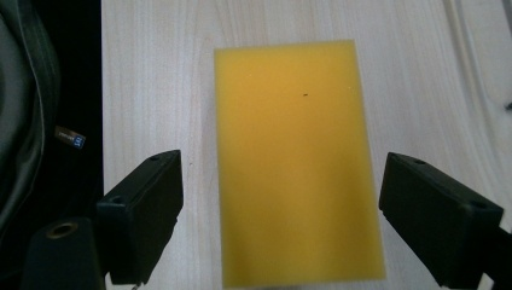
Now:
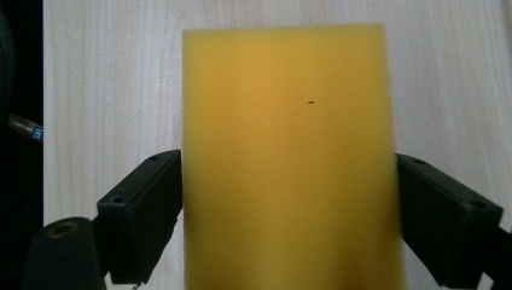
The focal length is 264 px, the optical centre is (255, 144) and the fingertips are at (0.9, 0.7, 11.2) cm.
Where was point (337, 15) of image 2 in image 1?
[324, 34]
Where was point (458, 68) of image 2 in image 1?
[418, 70]
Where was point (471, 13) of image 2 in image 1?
[425, 30]
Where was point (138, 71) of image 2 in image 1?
[174, 81]
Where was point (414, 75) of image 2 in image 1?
[385, 77]
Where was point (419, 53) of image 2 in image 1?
[388, 61]
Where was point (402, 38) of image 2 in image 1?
[374, 49]
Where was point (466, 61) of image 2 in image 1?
[424, 64]
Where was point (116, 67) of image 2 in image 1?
[157, 78]
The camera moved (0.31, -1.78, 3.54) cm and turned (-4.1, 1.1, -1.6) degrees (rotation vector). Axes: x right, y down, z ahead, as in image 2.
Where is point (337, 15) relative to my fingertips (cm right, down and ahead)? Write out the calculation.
In image 1: (324, 34)
Lens distortion: small
With the camera's turn undone = (324, 34) rotated by (4.1, -1.1, 1.6) degrees = (324, 14)
Shift in x = 324 - 337 = -13 px
Pixels from centre = 324 - 255 = 69 px
Depth = (focal length · move right - pixels from centre · move ahead) / shift = (264 · 0.31 - 69 · 3.54) / (-13) = (81.84 - 244.26) / (-13) = -162.42 / (-13) = 12.5 cm
Right of the camera = (x - centre x) · depth / focal length = (337 - 255) · 12.5 / 264 = 3.9 cm
Down from the camera = (y - centre y) · depth / focal length = (15 - 144) · 12.5 / 264 = -6.1 cm
From the fingertips = (right, down, depth) - fingertips = (3.9, -6.1, 12.5) - (0.9, 0.7, 11.2) = (3.0, -6.8, 1.3) cm
Between the fingers? no
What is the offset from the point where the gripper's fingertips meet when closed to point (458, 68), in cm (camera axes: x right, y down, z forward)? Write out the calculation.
In image 1: (418, 70)
Lens distortion: small
With the camera's turn undone = (418, 70) rotated by (4.1, -1.1, 1.6) degrees = (417, 55)
Shift in x = 417 - 458 = -41 px
Pixels from centre = 417 - 255 = 162 px
Depth = (focal length · move right - pixels from centre · move ahead) / shift = (264 · 0.31 - 162 · 3.54) / (-41) = (81.84 - 573.48) / (-41) = -491.64 / (-41) = 12.0 cm
Right of the camera = (x - centre x) · depth / focal length = (458 - 255) · 12.0 / 264 = 9.2 cm
Down from the camera = (y - centre y) · depth / focal length = (68 - 144) · 12.0 / 264 = -3.5 cm
From the fingertips = (right, down, depth) - fingertips = (9.2, -3.5, 12.0) - (0.9, 0.7, 11.2) = (8.3, -4.2, 0.8) cm
Between the fingers? no
